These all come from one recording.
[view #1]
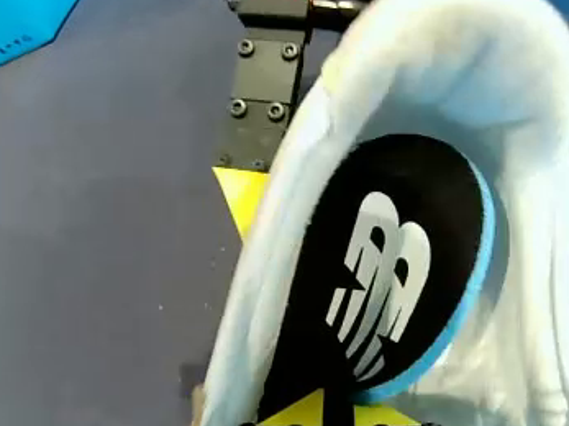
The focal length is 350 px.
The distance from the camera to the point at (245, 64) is 10 centimeters.
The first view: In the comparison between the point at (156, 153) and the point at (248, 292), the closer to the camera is the point at (248, 292).
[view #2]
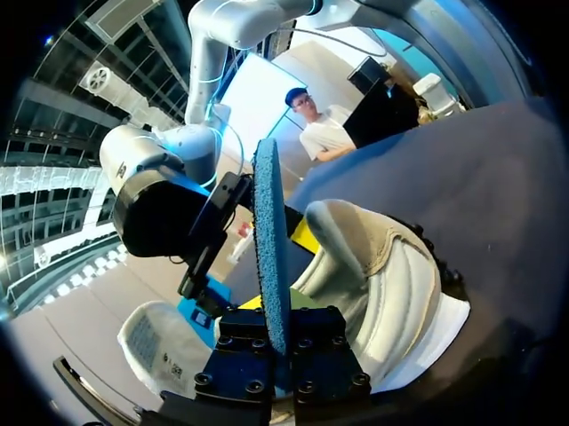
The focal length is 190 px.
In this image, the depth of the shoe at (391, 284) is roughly 6 centimeters.
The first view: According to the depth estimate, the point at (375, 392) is 9 centimeters from the camera.
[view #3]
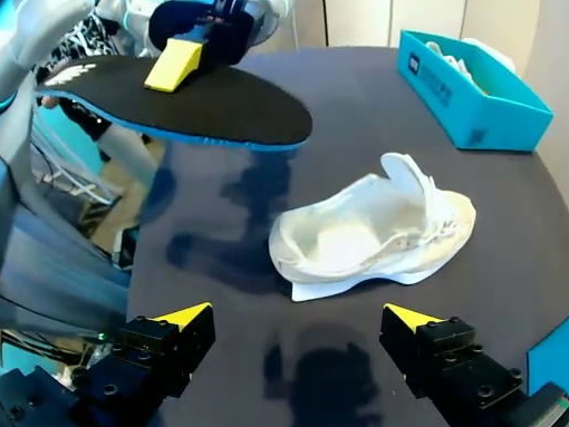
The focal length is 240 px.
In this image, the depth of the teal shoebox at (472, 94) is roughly 28 centimeters.
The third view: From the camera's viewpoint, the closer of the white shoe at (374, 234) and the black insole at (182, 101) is the black insole.
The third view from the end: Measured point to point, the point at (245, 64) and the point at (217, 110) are 9 centimeters apart.
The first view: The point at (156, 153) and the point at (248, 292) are 14 centimeters apart.
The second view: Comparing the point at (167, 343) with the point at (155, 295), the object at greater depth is the point at (155, 295).
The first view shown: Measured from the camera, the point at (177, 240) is 17 centimeters away.
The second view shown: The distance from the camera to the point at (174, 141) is 25 centimeters.
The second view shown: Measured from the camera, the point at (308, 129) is 132 centimeters away.
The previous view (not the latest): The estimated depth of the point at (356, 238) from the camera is 7 centimeters.
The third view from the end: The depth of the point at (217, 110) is 19 centimeters.
